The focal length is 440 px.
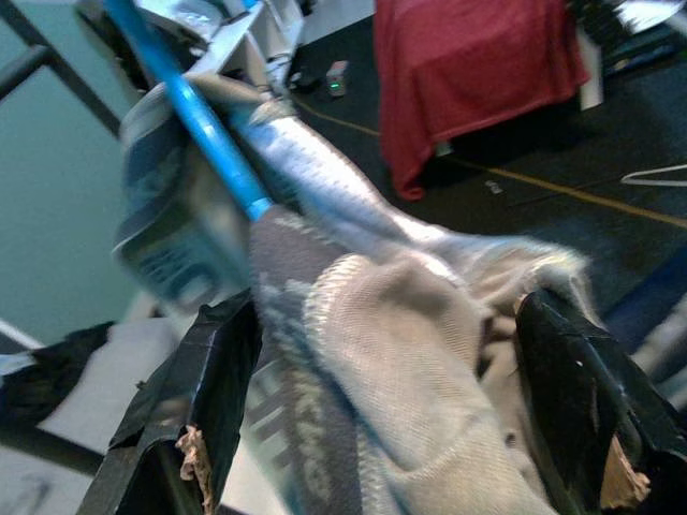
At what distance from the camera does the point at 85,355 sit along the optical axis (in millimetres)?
843

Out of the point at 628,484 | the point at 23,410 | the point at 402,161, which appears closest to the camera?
the point at 628,484

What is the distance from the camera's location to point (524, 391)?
94 mm

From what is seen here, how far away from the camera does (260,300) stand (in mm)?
89

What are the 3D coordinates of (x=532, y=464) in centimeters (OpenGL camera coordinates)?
(3.6, -4.1, -8.1)

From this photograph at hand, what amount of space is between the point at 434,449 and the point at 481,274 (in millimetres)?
51

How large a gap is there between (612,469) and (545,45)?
1.028 metres

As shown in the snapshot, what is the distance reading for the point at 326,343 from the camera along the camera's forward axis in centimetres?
7.1

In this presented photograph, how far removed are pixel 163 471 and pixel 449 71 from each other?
1.016 metres

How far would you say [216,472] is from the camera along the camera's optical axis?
0.071m

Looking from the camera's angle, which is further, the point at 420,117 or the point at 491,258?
the point at 420,117

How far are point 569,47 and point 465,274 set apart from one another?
1.020m

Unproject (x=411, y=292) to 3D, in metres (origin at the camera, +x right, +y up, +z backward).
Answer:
(0.012, -0.008, -0.079)

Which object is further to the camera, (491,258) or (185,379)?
(491,258)

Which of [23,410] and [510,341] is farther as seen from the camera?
[23,410]

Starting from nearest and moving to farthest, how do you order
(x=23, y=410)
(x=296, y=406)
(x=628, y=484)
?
(x=628, y=484)
(x=296, y=406)
(x=23, y=410)

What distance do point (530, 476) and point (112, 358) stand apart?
90.6 centimetres

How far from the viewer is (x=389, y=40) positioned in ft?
3.351

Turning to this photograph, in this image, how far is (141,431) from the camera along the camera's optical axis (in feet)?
0.212

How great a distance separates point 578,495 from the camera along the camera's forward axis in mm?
75

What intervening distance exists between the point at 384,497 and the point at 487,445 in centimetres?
2.1

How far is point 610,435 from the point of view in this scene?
6.8 cm

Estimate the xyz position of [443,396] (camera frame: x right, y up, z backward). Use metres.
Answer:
(0.017, -0.025, -0.072)
